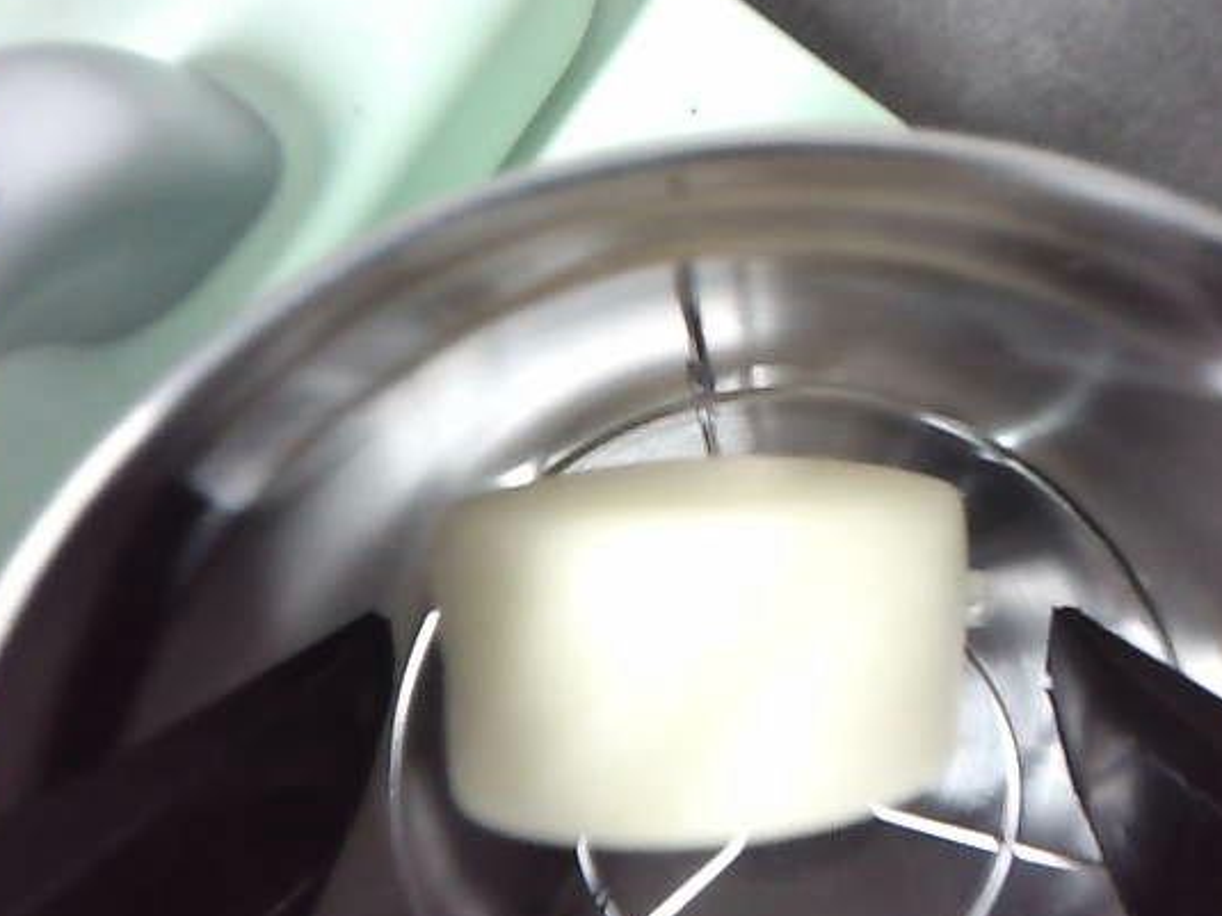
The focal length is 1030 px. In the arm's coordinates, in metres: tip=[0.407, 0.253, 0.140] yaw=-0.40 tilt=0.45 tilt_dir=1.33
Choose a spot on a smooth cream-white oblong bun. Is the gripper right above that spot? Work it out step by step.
Smooth cream-white oblong bun: at (704, 643)
Going straight down, the gripper lands at: (727, 645)
Error right in the image ≈ 0.000 m
Error up in the image ≈ 0.005 m
Image right, in the arm's axes = (cos(yaw), sin(yaw)) = (cos(-0.40), sin(-0.40)) = (0.921, -0.389)
Image up, in the arm's axes = (-sin(yaw), cos(yaw)) = (0.389, 0.921)
Move = error right * image right + error up * image up = 0.000 * (0.921, -0.389) + 0.005 * (0.389, 0.921) = (0.002, 0.005) m
Target = tip + move = (0.407, 0.253) + (0.002, 0.005) = (0.409, 0.258) m
Length of the move = sqrt(0.002^2 + 0.005^2) = 0.005 m
Lined up (within 0.02 m)? 0.005 < 0.02, so yes
